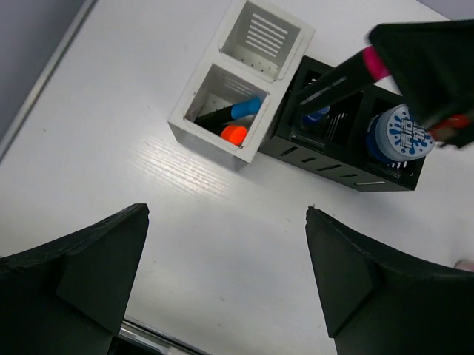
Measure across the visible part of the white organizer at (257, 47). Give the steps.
Real size ~ 10.4 cm
Edges: (201, 61), (280, 101)
Apparent size = sqrt((280 - 201)**2 + (101 - 61)**2) = 89 px
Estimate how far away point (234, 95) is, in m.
0.404
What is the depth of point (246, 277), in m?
0.455
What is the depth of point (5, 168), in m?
0.428
